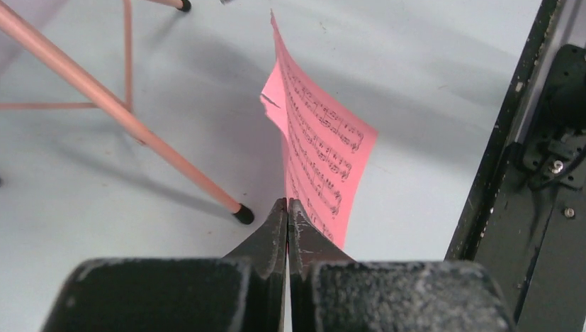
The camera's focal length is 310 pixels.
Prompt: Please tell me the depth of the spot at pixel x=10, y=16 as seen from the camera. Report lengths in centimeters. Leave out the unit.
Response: 21.4

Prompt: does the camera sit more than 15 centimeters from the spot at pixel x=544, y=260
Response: yep

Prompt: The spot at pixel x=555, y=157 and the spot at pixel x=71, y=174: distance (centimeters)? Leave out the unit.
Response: 62.9

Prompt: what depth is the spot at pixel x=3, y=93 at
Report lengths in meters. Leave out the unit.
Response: 0.469

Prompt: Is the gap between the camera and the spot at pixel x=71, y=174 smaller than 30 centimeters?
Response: nope

